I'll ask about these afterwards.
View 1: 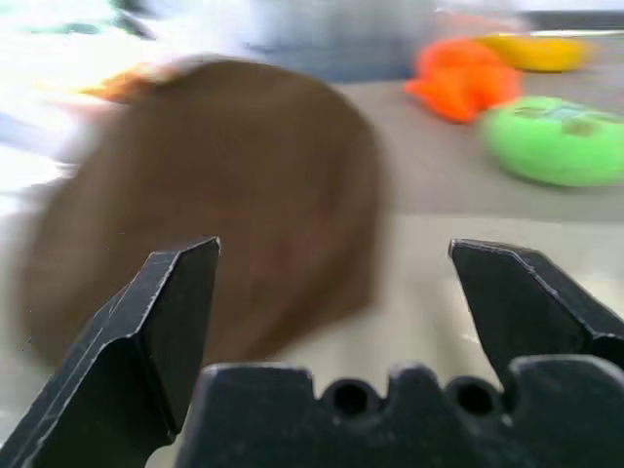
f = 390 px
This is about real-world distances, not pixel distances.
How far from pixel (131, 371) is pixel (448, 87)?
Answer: I'd say 409 millimetres.
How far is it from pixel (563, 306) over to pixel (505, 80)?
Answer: I'd say 412 millimetres.
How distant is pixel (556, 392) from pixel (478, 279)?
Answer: I'd say 44 millimetres.
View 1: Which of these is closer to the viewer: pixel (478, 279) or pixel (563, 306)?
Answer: Pixel (563, 306) sits closer.
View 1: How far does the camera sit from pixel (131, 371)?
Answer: About 60 millimetres.
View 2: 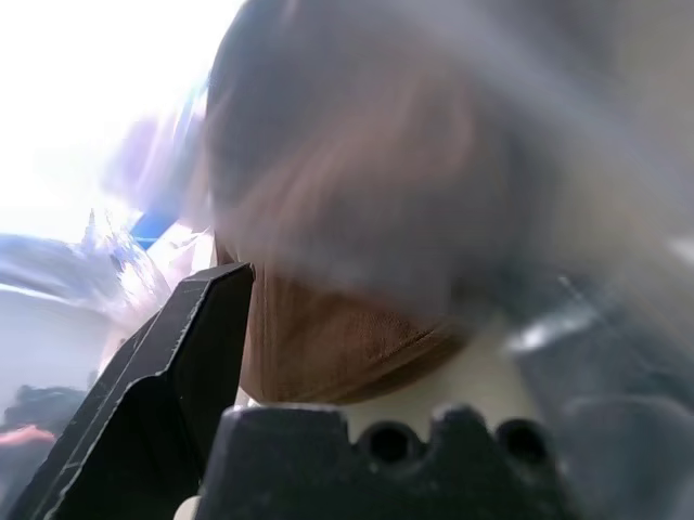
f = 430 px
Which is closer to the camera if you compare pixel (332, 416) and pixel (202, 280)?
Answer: Pixel (332, 416), it seems.
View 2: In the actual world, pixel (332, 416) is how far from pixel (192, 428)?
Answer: Best guess: 27 millimetres.
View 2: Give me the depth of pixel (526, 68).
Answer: 136 millimetres or so.
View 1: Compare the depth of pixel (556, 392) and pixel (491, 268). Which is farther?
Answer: Looks like pixel (491, 268).
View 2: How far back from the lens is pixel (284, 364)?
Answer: Close to 115 millimetres.
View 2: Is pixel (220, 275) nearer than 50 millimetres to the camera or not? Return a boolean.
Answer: false
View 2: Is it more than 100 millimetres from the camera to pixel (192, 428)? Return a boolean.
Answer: false
